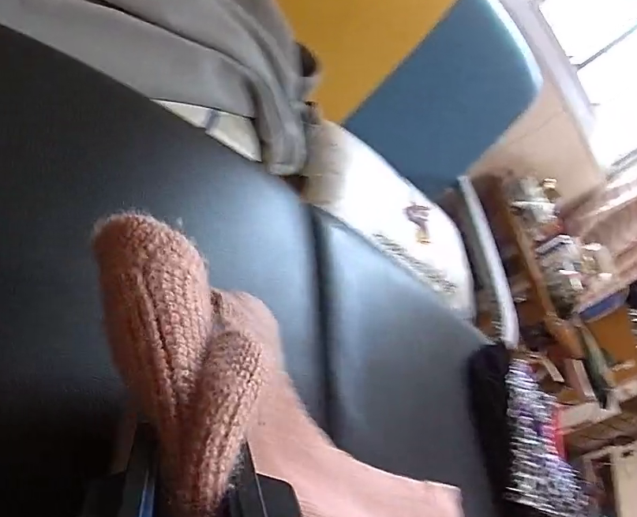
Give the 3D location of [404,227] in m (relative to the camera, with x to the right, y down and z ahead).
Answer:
(0.169, -0.060, 0.944)

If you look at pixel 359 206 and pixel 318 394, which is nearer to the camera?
pixel 318 394

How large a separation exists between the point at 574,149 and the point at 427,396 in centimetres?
146.2

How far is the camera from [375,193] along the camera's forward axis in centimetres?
92.1

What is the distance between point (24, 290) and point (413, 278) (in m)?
0.496

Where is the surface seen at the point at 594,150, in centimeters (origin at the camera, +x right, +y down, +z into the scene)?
(106.6, -41.4, 160.2)

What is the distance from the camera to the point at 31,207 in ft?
0.891

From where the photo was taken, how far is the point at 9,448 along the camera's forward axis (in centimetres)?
19.3

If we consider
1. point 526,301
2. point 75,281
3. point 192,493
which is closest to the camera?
point 192,493

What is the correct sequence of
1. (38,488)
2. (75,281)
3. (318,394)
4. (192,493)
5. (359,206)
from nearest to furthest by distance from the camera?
(192,493) < (38,488) < (75,281) < (318,394) < (359,206)

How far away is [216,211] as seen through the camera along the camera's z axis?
0.399 meters

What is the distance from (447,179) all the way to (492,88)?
26.8 cm

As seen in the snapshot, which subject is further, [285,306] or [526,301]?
[526,301]

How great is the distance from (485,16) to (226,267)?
3.010 ft

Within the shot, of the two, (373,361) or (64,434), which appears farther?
(373,361)

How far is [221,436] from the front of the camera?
0.329 feet

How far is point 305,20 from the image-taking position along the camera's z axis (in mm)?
852

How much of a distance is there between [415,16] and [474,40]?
0.165 metres

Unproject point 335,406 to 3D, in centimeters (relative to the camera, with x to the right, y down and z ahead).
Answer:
(1.7, 12.0, 39.2)

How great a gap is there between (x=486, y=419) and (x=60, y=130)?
0.622 metres

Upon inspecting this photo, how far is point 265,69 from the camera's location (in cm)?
72.0

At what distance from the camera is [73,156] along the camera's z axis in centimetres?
31.7

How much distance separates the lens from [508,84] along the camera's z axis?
108.1 centimetres
